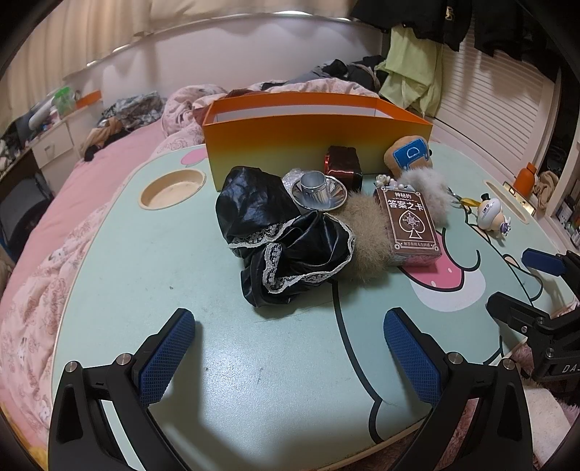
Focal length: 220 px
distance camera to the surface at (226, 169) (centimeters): 17
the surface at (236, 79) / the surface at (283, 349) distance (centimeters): 151
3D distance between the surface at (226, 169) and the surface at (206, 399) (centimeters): 17
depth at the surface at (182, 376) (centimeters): 9
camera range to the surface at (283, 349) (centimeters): 10
